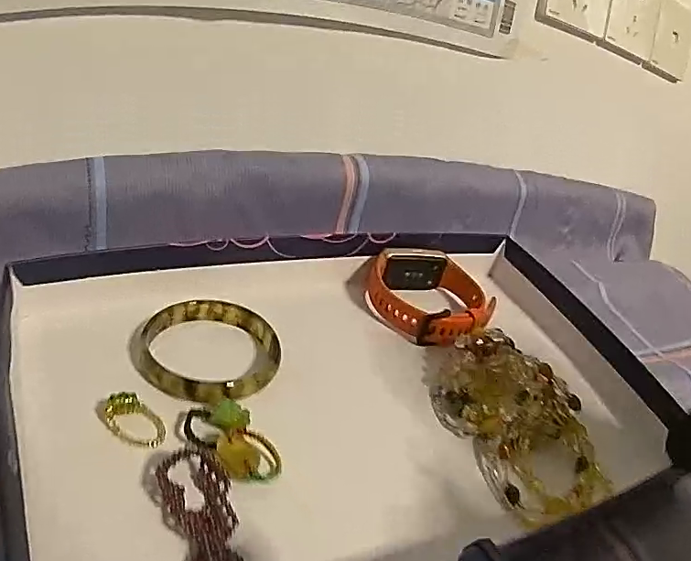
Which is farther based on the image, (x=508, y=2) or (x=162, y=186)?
(x=508, y=2)

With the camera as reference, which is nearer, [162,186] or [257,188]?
[162,186]

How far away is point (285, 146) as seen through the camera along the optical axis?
372mm

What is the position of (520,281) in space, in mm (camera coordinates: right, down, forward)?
(114, -3, 354)

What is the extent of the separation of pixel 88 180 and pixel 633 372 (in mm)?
324

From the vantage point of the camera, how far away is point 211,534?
165mm

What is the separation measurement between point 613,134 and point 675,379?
0.293 m

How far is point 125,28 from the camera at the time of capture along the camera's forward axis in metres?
0.283

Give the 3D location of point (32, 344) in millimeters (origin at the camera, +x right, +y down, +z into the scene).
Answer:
(-138, 25, 220)

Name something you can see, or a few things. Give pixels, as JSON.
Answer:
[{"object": "orange watch", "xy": [429, 303]}, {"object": "mottled bangle", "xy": [211, 362]}, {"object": "amber necklace", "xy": [521, 431]}, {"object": "gold ring", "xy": [132, 417]}, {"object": "purple bead chain", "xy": [210, 541]}, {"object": "tray", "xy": [31, 495]}]

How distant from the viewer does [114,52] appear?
288 millimetres

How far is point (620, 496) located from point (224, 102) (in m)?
0.302

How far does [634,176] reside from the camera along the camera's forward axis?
1.892 ft

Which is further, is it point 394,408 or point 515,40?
point 515,40

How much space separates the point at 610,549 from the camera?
0.202m

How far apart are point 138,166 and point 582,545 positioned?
0.307 m

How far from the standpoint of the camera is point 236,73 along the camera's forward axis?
33.0 cm

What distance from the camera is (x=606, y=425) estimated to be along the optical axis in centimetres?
27.4
